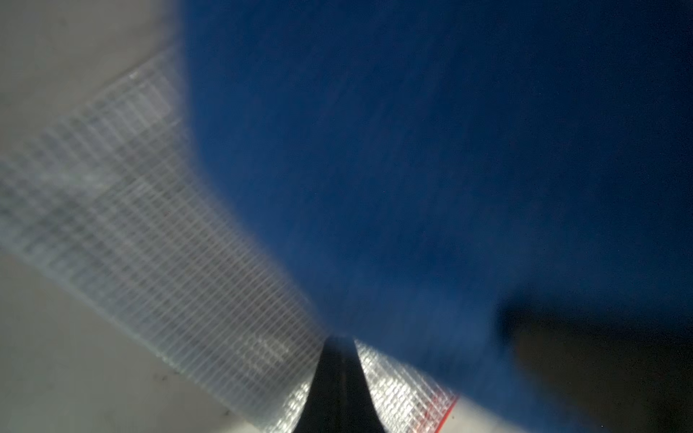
distance from camera to pixel x=94, y=244?

Looks like 2.5 inches.

Along the viewing direction, how far away is pixel x=194, y=199?

2.7 inches from the camera.

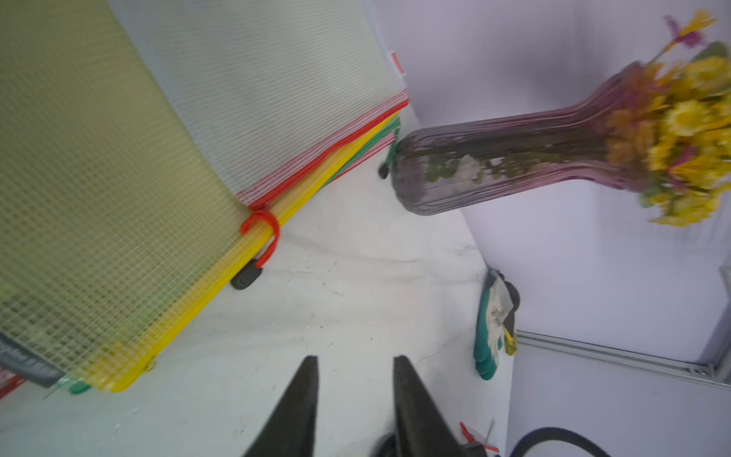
distance from camera to pixel x=347, y=154?

Looks like 10.2 inches.

Along the viewing direction, how far away is pixel x=254, y=48?

7.8 inches from the camera.

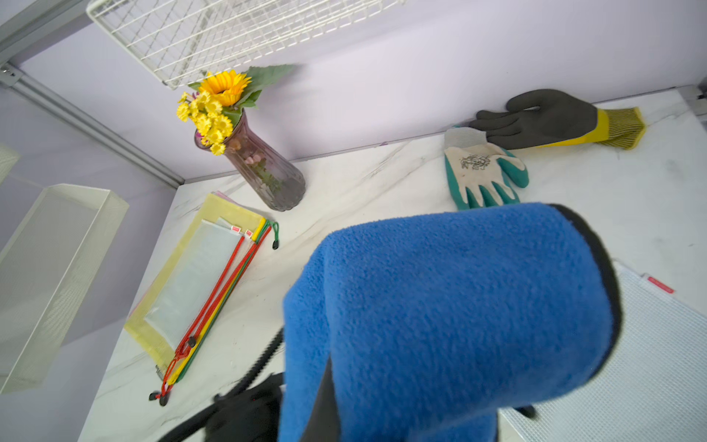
distance from camera to pixel x=291, y=193?

Looks like 21.5 inches.

Along the viewing direction, how far away is pixel x=342, y=136?

22.4 inches from the camera.

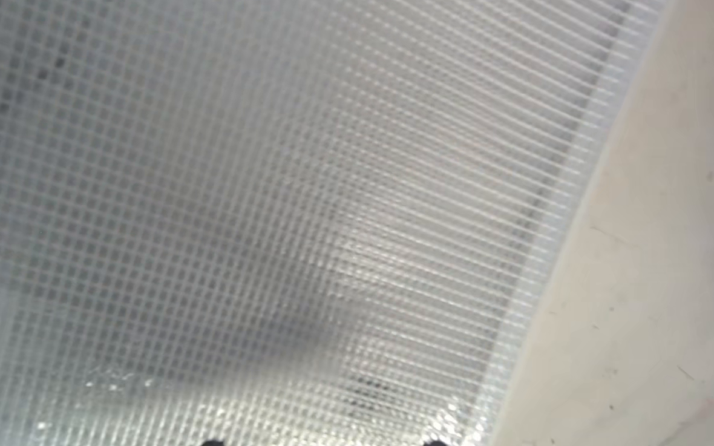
distance from camera to pixel x=44, y=370?

Looks like 4.0 inches.

Along the viewing direction, how far away is pixel x=573, y=367?

6.0 inches from the camera.

